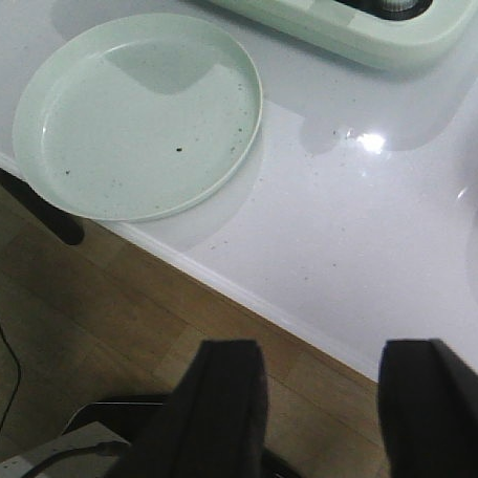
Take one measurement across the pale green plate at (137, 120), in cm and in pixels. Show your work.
True size ≈ 18.3 cm
Edges: (16, 116), (260, 116)
Size in pixels = 260 - 16 = 244 px
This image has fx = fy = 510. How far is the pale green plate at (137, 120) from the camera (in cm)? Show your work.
Depth = focal length × true size / size in pixels = 510 × 18.3 / 244 = 38.2 cm
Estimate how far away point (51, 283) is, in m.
1.27
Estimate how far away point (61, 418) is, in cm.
114.3
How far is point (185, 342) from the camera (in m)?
1.18
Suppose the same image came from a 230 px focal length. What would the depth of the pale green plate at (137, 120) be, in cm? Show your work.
Depth = focal length × true size / size in pixels = 230 × 18.3 / 244 = 17.2 cm
